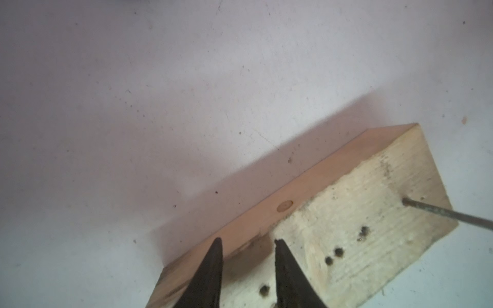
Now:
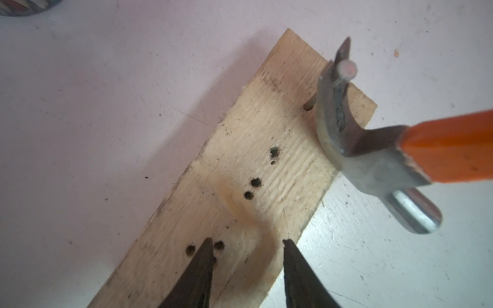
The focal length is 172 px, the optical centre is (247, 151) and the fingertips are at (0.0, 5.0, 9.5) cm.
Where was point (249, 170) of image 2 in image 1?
[338, 238]
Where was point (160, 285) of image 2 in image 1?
out of view
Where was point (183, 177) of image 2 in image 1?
[282, 221]
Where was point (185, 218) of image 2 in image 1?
[270, 258]
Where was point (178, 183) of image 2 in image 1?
[276, 225]
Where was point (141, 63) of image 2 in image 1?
[231, 75]
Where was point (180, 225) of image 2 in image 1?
[264, 264]
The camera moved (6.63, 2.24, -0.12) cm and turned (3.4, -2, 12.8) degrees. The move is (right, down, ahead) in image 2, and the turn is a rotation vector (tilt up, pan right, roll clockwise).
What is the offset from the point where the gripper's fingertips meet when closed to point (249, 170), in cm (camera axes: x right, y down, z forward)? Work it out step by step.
Same point in image 1: (338, 238)
Lens distortion: small
With the camera's turn undone = (338, 238) rotated by (-3.4, 2, -12.8) degrees = (368, 229)
Disparity in x = 368 − 249 = 119 px
Pixels from centre = 368 − 247 = 121 px
Depth = (focal length × move right − pixels from centre × move ahead) / disparity = (172 × 6.63 − 121 × (-0.12)) / 119 = (1140.36 − (-14.52)) / 119 = 1154.88 / 119 = 9.7 cm
Right of the camera = (x − centre x) × depth / focal length = (249 − 247) × 9.7 / 172 = 0.1 cm
Down from the camera = (y − centre y) × depth / focal length = (170 − 151) × 9.7 / 172 = 1.1 cm
From the fingertips = (right, down, depth) − fingertips = (0.1, 1.1, 9.7) − (0.0, 5.0, 9.5) = (0.1, -3.9, 0.2) cm
Between the fingers? no
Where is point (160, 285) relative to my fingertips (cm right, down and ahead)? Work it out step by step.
Same point in image 1: out of view, so can't triangulate
Depth by eye ≈ 9.1 cm
Right of the camera ≈ -4.6 cm
Down from the camera ≈ 6.6 cm
From the fingertips = (right, down, depth) − fingertips = (-4.6, 6.6, 9.1) − (0.0, 5.0, 9.5) = (-4.6, 1.6, -0.4) cm
Between the fingers? maybe
